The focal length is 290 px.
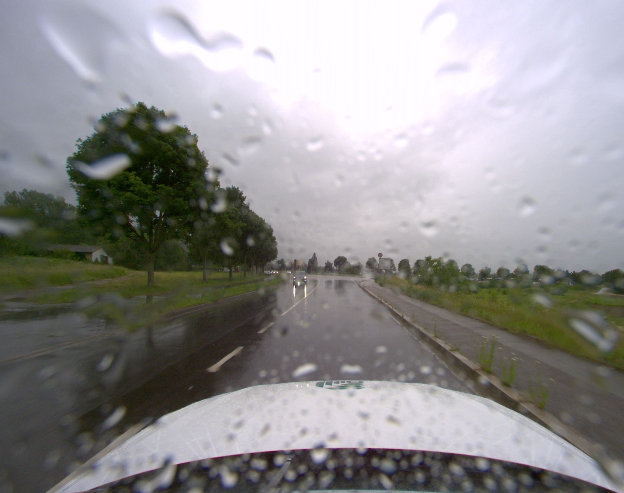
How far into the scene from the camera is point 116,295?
15162 mm

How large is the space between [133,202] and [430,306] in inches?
635

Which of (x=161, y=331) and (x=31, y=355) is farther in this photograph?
(x=161, y=331)

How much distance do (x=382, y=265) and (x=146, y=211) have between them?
28023mm

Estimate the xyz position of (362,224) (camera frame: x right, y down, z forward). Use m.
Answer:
(6.83, -2.81, 38.87)

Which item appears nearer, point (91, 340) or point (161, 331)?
point (91, 340)

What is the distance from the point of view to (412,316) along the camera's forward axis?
25.7 feet

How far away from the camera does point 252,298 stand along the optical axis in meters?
21.7

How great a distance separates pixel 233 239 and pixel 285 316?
25.5 meters

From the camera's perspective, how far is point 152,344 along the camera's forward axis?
2027 centimetres

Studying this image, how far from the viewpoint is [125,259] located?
6760cm

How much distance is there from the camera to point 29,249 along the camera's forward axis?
66.7m

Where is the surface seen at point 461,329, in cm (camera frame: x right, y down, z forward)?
(356, 193, 658)

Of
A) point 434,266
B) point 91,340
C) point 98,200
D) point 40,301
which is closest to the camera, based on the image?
point 91,340

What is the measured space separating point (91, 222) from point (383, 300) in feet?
60.1

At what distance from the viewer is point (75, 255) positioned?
239 feet

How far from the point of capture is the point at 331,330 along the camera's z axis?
7503mm

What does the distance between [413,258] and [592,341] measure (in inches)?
1334

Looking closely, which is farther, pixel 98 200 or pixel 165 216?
pixel 165 216

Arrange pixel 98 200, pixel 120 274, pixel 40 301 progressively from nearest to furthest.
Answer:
pixel 40 301, pixel 98 200, pixel 120 274

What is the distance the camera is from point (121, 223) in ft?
58.6

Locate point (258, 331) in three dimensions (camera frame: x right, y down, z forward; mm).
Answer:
(-1393, 2221, 7804)

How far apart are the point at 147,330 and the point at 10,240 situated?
76.2 m
